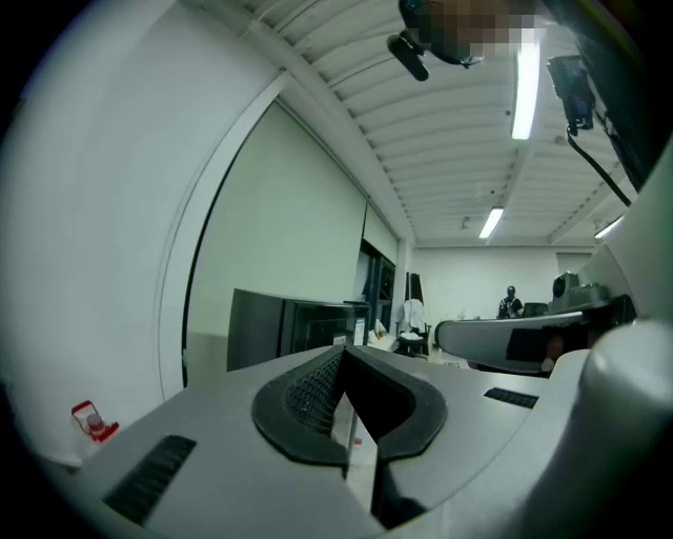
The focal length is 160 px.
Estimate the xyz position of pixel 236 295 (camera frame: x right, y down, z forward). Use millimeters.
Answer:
(-400, 103, 554)

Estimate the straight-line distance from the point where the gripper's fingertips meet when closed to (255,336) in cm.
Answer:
42.0

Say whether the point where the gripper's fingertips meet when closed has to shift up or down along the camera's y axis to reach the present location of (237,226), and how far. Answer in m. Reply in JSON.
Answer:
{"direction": "up", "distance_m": 0.319}

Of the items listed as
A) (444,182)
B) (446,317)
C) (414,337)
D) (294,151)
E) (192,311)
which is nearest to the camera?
(192,311)

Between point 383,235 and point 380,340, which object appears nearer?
point 380,340

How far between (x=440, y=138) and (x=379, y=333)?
299.9 cm

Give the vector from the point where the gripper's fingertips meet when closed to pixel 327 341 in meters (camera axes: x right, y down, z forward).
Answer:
(-0.038, 0.147, 0.304)

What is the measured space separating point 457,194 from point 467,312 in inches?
113.80

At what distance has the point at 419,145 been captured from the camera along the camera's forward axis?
5.189ft

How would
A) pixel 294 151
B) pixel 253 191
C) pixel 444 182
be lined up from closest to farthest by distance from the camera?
pixel 253 191 < pixel 294 151 < pixel 444 182

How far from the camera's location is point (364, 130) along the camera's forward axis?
1.543 meters

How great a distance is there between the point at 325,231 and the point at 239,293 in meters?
1.191

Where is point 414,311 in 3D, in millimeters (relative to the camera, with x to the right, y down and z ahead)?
(1587, 874, 3050)

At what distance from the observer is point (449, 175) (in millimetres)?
1888

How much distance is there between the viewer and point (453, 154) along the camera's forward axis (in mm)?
1524

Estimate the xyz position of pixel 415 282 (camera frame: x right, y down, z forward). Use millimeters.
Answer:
(1825, 321, 3508)

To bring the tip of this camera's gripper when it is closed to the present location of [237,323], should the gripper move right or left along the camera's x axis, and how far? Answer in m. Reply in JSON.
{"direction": "left", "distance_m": 0.380}

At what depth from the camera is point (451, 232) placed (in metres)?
3.437

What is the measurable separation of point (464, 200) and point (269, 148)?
10.186 feet

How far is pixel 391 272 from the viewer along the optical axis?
3.476 metres

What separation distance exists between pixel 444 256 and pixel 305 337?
4.667 meters

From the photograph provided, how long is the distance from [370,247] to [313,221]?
146.2 centimetres

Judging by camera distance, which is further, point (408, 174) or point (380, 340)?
point (380, 340)

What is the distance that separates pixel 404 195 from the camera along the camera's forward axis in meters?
2.621

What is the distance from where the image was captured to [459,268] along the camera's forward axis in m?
3.637

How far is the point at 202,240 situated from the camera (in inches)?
28.13
